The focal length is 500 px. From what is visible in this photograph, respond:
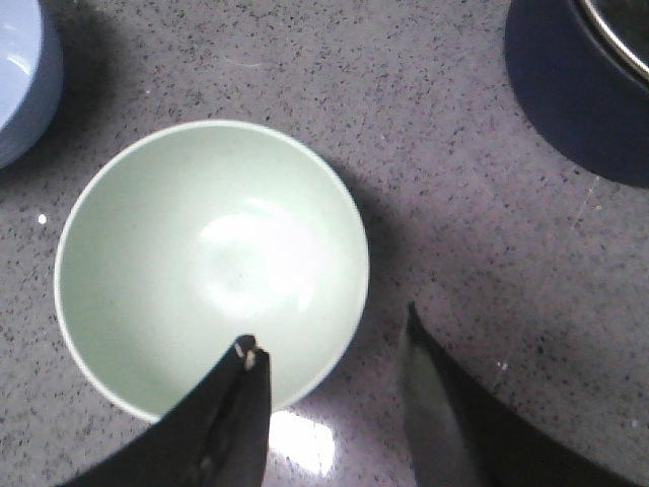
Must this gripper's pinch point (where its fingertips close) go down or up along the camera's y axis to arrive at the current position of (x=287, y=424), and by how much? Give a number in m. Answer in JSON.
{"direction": "down", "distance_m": 0.065}

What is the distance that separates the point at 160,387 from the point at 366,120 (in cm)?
17.4

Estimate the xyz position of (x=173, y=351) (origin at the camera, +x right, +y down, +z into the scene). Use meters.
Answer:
(-0.073, 0.060, 0.249)

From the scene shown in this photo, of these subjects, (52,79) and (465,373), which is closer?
(465,373)

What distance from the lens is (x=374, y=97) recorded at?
0.927 ft

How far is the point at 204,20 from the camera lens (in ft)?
0.973

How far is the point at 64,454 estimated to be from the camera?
0.256 m

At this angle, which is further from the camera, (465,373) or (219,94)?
(219,94)

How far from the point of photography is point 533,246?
0.262 m

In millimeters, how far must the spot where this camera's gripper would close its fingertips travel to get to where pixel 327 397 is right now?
146

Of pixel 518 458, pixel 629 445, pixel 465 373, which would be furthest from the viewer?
pixel 629 445

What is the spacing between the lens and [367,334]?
258 millimetres

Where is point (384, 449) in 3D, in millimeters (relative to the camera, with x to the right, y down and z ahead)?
(31, 107, 247)

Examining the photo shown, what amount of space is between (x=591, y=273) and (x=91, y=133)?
28.2cm

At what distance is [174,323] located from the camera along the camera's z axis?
0.256 metres

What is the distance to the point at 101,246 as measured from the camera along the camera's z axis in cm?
23.4

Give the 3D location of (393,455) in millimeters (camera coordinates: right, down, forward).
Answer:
(36, 109, 246)

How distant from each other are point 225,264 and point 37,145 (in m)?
0.132

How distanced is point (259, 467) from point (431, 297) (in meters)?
0.171

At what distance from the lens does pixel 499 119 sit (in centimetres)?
27.5

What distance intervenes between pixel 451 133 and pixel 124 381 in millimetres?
205

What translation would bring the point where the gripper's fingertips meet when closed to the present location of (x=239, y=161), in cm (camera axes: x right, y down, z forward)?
(-4.1, -6.4, 11.6)

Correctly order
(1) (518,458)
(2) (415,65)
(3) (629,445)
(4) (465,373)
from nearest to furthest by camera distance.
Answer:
(1) (518,458), (4) (465,373), (3) (629,445), (2) (415,65)

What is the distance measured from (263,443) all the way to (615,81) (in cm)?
17.7

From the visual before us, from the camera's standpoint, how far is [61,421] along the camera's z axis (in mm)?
259

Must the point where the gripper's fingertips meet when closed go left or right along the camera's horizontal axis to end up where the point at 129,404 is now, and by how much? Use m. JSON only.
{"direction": "left", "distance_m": 0.081}
